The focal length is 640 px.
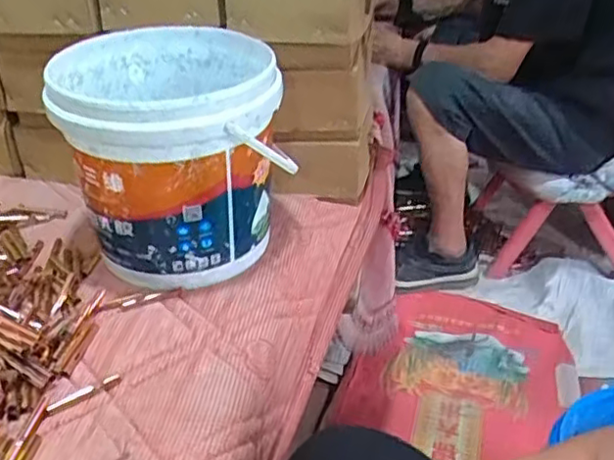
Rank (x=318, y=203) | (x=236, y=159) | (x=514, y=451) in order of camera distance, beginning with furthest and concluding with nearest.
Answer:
(x=514, y=451), (x=318, y=203), (x=236, y=159)

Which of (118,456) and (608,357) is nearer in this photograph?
(118,456)

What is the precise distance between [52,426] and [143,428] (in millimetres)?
70

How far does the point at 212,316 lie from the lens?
1.924 feet

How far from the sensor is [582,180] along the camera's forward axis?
54.54 inches

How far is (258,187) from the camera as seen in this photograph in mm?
609

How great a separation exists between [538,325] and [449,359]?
0.831 feet

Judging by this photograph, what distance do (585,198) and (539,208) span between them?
0.325 feet

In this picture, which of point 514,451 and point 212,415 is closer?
point 212,415

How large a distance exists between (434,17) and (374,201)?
0.92 metres

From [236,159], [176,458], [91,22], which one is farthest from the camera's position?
[91,22]

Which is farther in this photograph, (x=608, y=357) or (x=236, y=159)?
(x=608, y=357)

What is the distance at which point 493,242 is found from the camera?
5.202ft

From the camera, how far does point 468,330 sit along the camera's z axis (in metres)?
1.31

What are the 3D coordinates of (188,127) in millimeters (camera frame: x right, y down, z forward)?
(-96, -82, 520)

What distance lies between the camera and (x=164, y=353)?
545 millimetres

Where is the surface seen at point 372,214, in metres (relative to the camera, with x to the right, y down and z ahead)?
(0.081, -0.019, 0.789)

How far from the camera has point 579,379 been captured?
121.3cm

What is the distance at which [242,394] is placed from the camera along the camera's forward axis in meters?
0.51

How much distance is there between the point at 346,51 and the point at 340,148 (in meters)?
0.11

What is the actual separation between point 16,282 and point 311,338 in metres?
0.29

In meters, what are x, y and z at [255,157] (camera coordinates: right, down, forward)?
(-0.047, -0.066, 0.583)

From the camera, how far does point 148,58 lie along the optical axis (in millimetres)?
667
